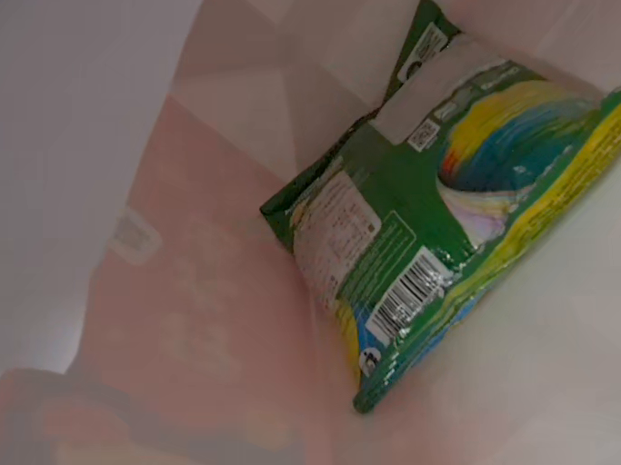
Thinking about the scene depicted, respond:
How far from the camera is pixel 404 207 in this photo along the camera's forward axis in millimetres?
246

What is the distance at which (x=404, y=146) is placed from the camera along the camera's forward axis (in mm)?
265

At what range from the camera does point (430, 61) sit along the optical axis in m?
0.302

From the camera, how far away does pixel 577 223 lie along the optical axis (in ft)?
0.712

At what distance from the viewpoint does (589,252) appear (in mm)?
209

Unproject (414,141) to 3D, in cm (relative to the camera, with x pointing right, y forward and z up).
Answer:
(4.4, 26.2, 3.5)

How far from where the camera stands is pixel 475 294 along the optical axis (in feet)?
0.719

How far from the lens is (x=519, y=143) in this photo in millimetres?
219

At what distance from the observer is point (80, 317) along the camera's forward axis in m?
0.124

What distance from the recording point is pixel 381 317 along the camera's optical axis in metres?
0.233
